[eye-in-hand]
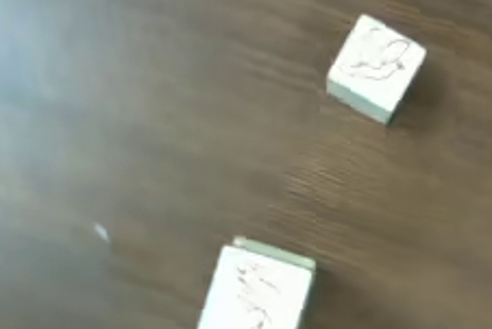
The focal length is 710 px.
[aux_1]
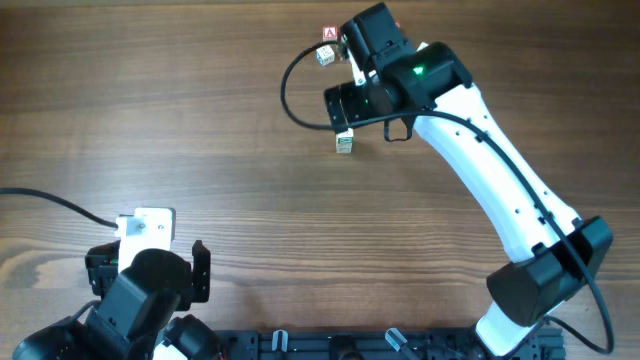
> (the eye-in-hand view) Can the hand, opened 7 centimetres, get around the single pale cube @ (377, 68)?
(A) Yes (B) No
(A)
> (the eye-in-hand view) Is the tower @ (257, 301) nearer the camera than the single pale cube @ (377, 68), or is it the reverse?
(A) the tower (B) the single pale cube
(A)
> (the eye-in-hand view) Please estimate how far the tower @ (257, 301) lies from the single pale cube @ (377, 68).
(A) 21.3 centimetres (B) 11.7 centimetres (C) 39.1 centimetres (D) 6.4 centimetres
(B)
